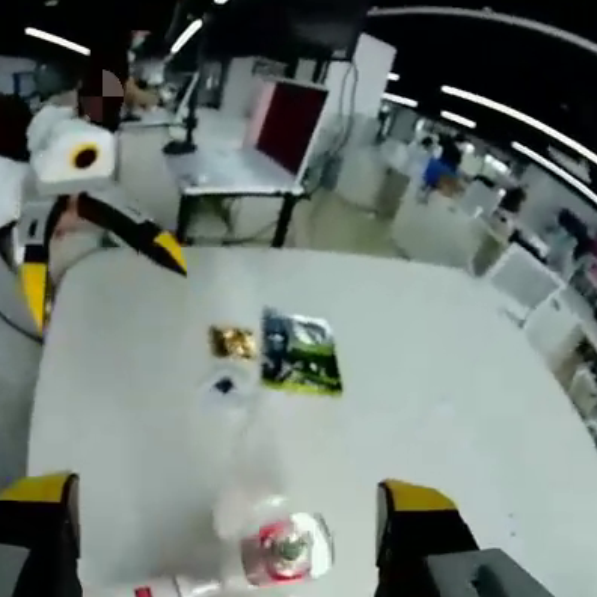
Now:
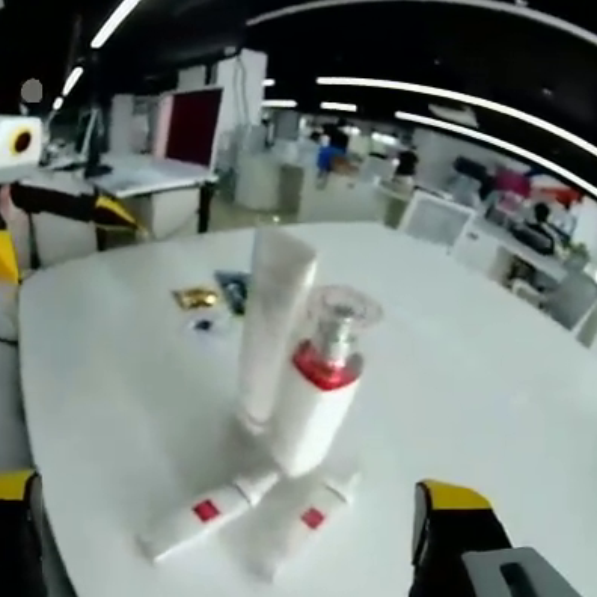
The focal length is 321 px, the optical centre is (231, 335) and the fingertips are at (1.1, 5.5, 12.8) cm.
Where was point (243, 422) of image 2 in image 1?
[213, 519]
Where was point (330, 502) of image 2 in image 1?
out of view
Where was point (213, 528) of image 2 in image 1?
out of view
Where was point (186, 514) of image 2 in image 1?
[127, 591]
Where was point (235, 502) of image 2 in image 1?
out of view
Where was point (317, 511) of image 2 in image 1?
out of view
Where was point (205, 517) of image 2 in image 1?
out of view
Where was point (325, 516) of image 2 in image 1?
out of view
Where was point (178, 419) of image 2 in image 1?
[160, 491]
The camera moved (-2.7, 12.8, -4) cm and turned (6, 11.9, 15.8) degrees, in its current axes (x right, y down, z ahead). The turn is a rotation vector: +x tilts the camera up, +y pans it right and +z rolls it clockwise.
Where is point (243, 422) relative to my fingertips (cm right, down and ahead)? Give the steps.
In image 1: (213, 519)
Lens distortion: too large to triangulate
Estimated depth: about 28.8 cm
Right of the camera: about 1.1 cm
Down from the camera: about 8.1 cm
From the fingertips = (right, down, depth) - fingertips = (1.1, 8.1, 28.8) - (1.1, 5.5, 12.8) = (0.0, 2.6, 16.0) cm
Between the fingers? no
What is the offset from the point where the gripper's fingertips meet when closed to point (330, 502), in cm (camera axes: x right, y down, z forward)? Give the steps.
In image 1: out of view, so can't triangulate
Estimated depth: about 20.6 cm
Right of the camera: about 7.4 cm
Down from the camera: about 12.4 cm
From the fingertips = (right, down, depth) - fingertips = (7.4, 12.4, 20.6) - (1.1, 5.5, 12.8) = (6.3, 6.9, 7.8) cm
Between the fingers? no
